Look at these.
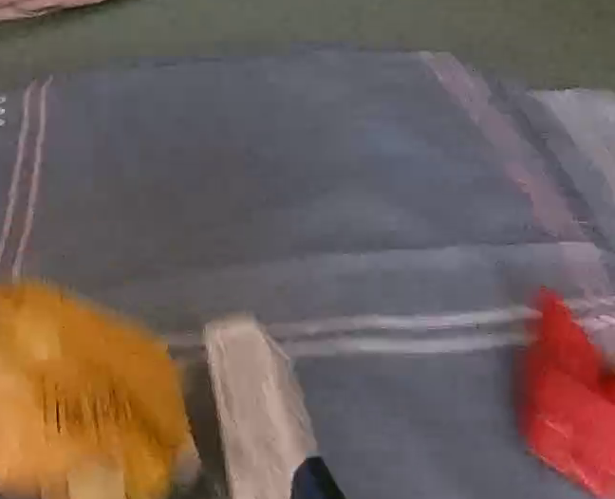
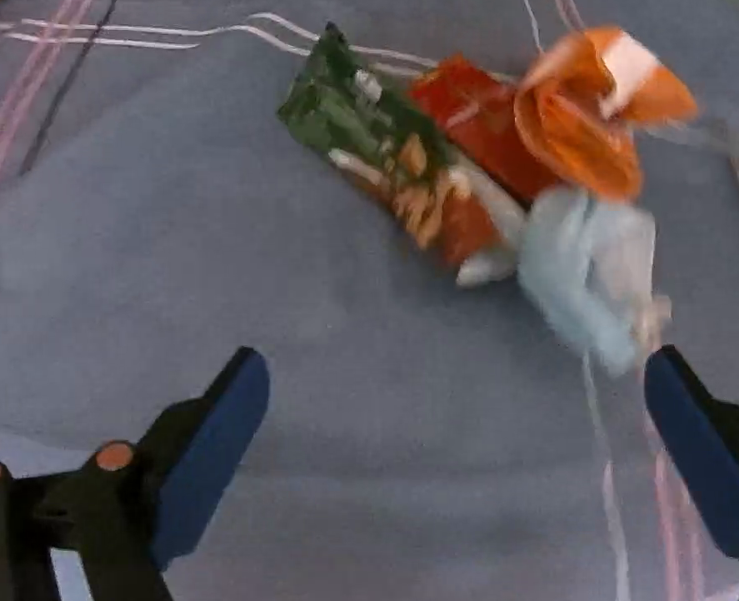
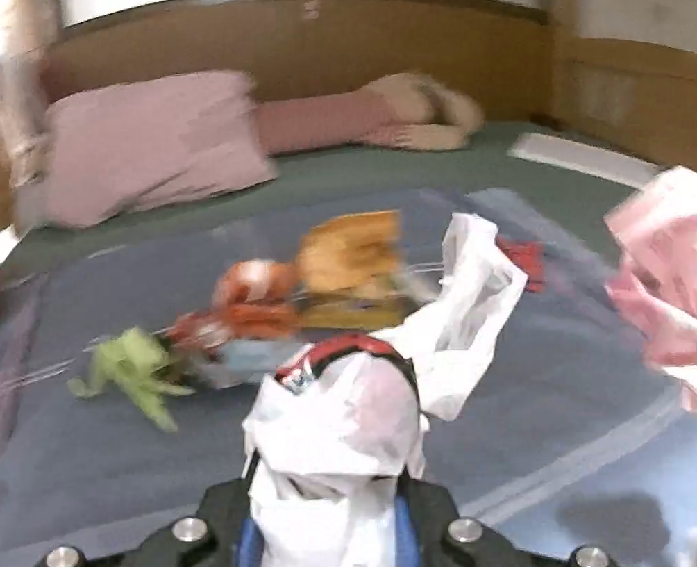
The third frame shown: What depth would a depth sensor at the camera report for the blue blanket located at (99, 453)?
about 0.289 m
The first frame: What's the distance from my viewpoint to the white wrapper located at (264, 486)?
about 0.192 m
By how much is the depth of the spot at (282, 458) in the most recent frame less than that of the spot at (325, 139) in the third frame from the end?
0.305 m
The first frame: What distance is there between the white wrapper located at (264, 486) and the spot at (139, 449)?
about 0.054 m
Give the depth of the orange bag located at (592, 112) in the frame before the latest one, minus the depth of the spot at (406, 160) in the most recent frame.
-0.812 m
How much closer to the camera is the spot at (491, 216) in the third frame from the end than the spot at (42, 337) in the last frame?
0.077 m
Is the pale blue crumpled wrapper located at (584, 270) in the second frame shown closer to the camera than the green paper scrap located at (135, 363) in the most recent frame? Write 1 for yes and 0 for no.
1
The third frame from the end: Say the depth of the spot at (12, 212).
about 0.326 m
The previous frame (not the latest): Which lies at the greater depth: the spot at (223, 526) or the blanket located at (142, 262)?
the blanket located at (142, 262)
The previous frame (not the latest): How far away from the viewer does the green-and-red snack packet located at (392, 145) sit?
about 0.206 m
